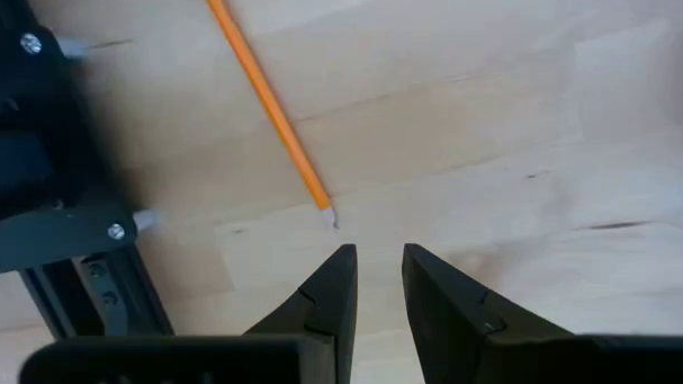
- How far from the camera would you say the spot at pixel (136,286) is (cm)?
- 23.3 centimeters
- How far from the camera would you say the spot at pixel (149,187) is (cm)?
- 23.0 centimeters
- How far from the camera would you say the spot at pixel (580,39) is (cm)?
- 17.5 centimeters
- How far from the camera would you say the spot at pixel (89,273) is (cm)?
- 22.2 centimeters
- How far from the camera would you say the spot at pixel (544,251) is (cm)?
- 20.4 centimeters
